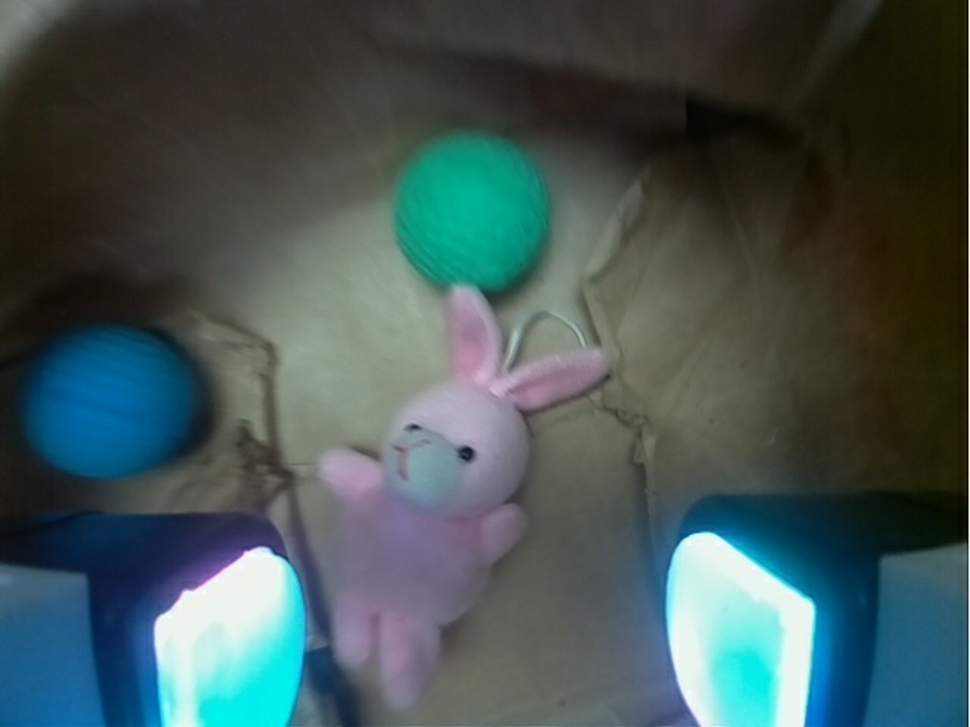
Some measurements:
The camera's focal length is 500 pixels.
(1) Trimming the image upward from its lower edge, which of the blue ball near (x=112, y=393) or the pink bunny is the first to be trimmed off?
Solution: the pink bunny
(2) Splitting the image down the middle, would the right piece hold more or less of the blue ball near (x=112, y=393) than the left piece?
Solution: less
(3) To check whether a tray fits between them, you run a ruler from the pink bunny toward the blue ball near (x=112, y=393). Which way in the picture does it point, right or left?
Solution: left
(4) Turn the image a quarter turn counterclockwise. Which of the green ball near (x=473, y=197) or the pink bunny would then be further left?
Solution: the green ball
